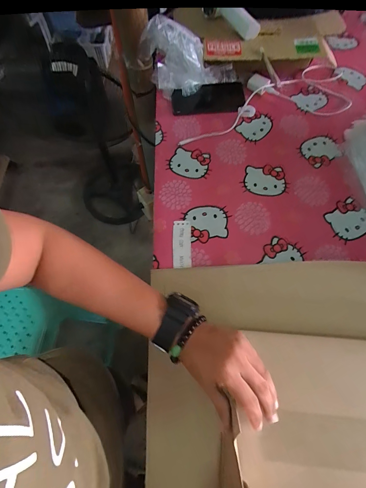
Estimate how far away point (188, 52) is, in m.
0.523
